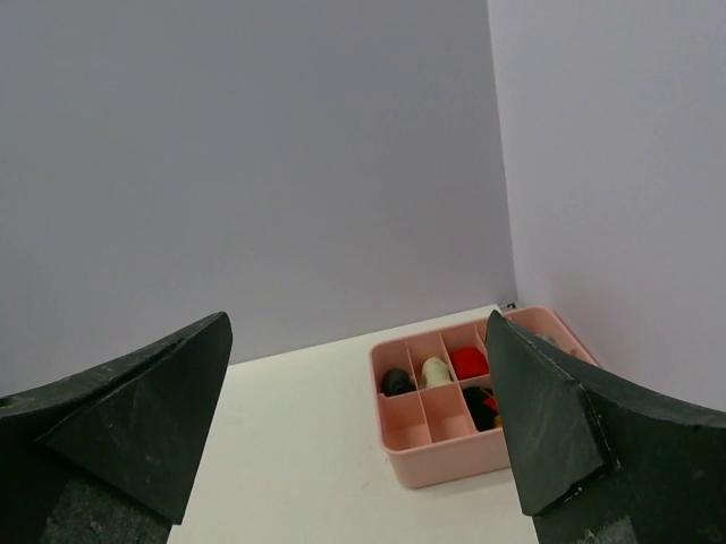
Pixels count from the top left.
farther item, the spot at pixel (201, 73) vs the spot at pixel (41, 283) - The spot at pixel (41, 283)
depth at the spot at pixel (702, 138) - 327 millimeters
measured depth of the spot at pixel (43, 419) - 67 millimeters
the spot at pixel (81, 44) camera distance - 645 millimeters
